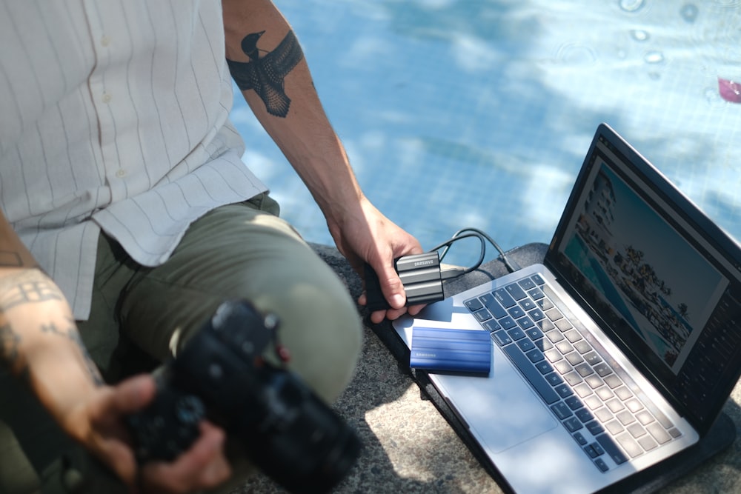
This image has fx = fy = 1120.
what depth is the laptop keyboard at -> 44.5 inches
what depth is the laptop key seen at (531, 374) at -> 44.6 inches
How far do you reckon the laptop key seen at (531, 374) is from the laptop keyboard seen at (571, 372)? -> 1.6 inches
